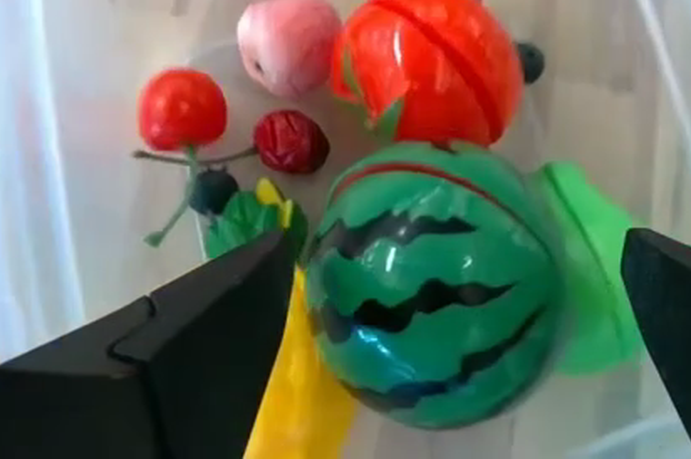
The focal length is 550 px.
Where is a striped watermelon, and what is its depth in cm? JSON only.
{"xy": [431, 282], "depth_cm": 10.4}
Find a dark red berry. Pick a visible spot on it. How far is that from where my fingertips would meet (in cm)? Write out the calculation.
Where the fingertips would meet: pixel (472, 258), depth ~ 11.0 cm
Dark red berry: pixel (292, 143), depth ~ 16.7 cm
Ahead = object depth - fingertip depth = 16.7 - 11.0 = 5.7 cm
Right of the fingertips ~ -5.0 cm
Down from the fingertips ~ -2.5 cm
Straight-line distance = sqrt(ahead**2 + right**2 + down**2) = sqrt(5.7**2 + (-5.0)**2 + (-2.5)**2) = 8.0 cm
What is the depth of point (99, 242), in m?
0.163
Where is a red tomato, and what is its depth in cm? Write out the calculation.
Position in the image: (426, 61)
Edges: (355, 10), (511, 121)
Apparent size = sqrt((511 - 355)**2 + (121 - 10)**2) = 191 px
Real size ~ 5.5 cm
Distance = focal length * real size / apparent size = 550 * 5.5 / 191 = 15.8 cm
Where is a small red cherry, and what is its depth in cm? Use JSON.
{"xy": [181, 109], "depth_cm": 15.3}
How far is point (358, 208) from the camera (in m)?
0.113
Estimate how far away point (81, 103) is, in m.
0.170
